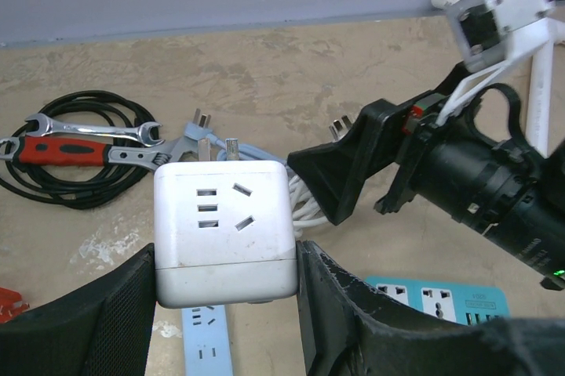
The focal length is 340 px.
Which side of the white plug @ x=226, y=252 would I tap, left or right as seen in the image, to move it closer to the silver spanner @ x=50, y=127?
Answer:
right
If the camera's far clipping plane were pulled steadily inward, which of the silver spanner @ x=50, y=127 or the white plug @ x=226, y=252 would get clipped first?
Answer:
the silver spanner
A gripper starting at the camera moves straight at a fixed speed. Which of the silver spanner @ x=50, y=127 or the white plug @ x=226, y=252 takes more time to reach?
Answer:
the silver spanner
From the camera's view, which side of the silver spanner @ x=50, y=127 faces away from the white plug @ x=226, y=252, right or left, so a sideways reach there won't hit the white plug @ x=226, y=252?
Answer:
left
